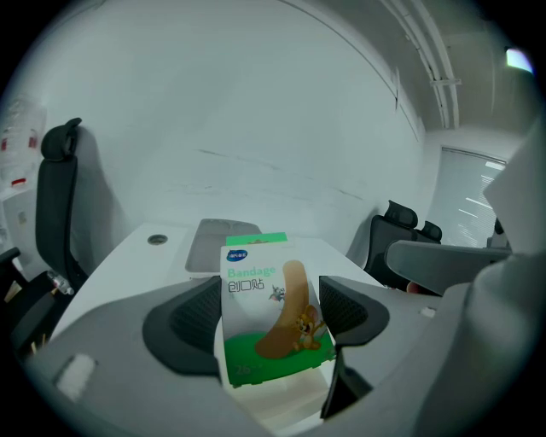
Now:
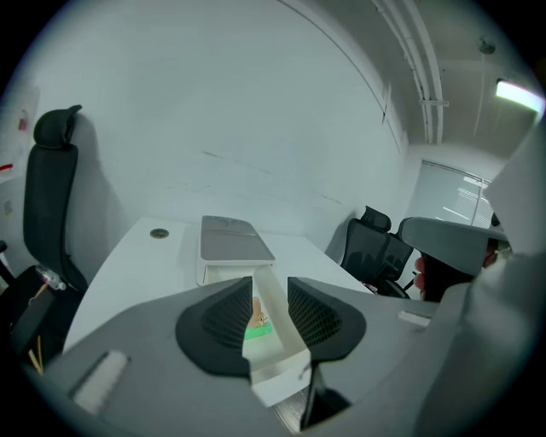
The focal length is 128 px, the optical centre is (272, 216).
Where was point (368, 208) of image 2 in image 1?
[391, 203]
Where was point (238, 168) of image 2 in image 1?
[240, 165]
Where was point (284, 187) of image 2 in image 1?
[295, 183]
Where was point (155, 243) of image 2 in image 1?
[151, 250]
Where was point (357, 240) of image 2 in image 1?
[381, 239]
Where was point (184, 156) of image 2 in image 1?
[182, 157]
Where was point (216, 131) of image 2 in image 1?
[213, 126]
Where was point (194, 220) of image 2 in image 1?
[194, 224]
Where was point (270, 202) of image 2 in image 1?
[280, 201]
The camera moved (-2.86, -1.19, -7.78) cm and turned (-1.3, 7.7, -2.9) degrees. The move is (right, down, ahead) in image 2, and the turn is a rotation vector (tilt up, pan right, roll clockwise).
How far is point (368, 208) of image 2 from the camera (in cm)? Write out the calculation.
In image 1: (391, 203)
Lens distortion: too large to triangulate
Depth by eye ≈ 102.9 cm
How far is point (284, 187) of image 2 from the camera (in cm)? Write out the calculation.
In image 1: (295, 183)
Lens distortion: small
Without the rotation = (295, 183) rotated by (1.3, -7.7, 2.9) degrees = (279, 181)
Parallax in y = 181 − 187 = -6 px, too small to triangulate
Depth by eye ≈ 67.8 cm
